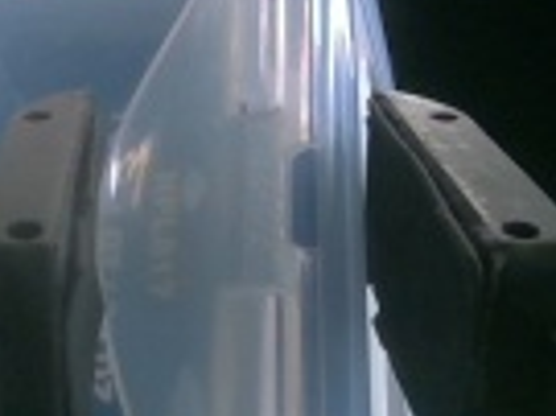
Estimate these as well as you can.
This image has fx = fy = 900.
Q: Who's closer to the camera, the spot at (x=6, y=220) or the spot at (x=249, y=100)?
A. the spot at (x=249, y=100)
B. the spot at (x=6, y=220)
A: B.
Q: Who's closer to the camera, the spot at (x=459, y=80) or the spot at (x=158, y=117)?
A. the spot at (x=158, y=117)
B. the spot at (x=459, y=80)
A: A.
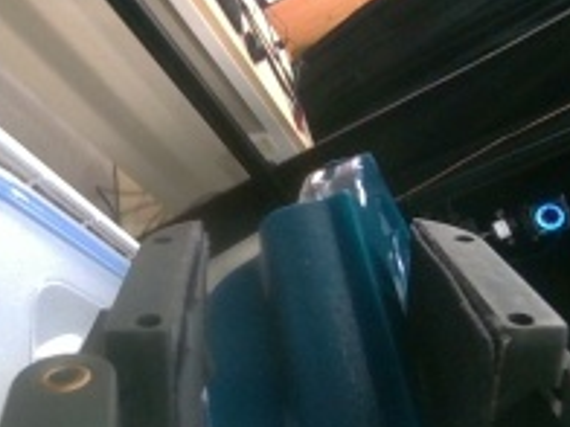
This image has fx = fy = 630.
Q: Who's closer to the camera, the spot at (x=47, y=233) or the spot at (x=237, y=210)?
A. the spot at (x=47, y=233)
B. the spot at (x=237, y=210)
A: A.
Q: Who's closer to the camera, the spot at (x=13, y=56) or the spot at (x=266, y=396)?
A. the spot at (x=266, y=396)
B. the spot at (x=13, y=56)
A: A.
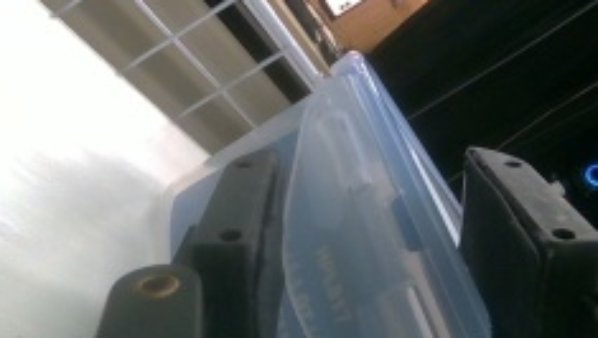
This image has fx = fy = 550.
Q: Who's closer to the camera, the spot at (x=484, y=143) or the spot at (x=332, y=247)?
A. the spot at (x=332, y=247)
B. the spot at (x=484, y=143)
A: A.
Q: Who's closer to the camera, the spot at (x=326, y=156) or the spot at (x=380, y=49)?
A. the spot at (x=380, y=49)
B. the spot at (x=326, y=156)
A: B.
